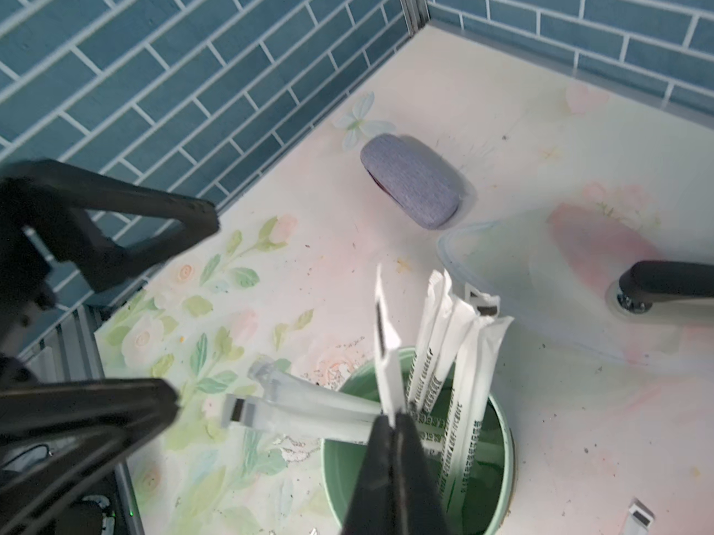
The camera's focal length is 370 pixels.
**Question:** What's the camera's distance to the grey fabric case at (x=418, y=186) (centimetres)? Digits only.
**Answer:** 44.2

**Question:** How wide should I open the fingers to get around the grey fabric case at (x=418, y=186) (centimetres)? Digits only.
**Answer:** 6.1

